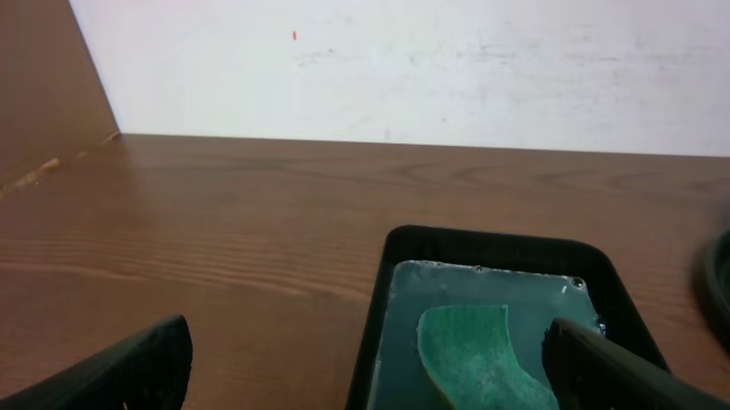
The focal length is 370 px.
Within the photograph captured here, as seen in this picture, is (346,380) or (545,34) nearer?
(346,380)

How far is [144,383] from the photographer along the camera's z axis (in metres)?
0.077

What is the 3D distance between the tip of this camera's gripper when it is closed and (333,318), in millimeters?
222

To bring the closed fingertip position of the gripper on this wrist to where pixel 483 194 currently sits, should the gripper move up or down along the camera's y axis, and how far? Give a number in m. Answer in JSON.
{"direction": "up", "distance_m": 0.048}

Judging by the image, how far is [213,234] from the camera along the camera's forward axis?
41.0 centimetres

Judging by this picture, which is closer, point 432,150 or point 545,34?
point 545,34

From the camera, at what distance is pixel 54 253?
1.266 ft

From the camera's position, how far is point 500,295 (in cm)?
31.9

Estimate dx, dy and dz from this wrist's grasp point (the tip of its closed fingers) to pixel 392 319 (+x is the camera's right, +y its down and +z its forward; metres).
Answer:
(0.021, 0.059, 0.205)

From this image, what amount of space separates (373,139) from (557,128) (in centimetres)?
28.1

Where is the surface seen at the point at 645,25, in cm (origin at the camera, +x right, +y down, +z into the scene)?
(35.5, -23.2, 47.0)

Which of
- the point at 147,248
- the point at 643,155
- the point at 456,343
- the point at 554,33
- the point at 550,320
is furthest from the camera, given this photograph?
the point at 643,155

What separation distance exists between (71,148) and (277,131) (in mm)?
330

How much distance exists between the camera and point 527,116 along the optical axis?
553 millimetres

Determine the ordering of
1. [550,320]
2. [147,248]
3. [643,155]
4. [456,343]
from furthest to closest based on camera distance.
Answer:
1. [643,155]
2. [147,248]
3. [550,320]
4. [456,343]

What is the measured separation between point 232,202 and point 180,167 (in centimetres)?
14.8

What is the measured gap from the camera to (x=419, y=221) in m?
0.426

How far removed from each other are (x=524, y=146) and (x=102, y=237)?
0.580 metres

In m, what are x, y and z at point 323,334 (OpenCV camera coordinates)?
(-0.036, 0.102, 0.294)

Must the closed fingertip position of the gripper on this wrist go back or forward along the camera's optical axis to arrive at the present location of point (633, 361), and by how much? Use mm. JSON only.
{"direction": "back", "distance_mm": 26}

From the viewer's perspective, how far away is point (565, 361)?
8.6cm

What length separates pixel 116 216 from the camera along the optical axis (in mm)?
443

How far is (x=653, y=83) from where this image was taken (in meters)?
0.505

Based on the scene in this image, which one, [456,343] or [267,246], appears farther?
[267,246]

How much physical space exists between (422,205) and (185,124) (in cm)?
45.6

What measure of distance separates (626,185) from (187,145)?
66.9 cm

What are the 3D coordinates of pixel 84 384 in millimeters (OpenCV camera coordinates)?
(-47, 30, 61)
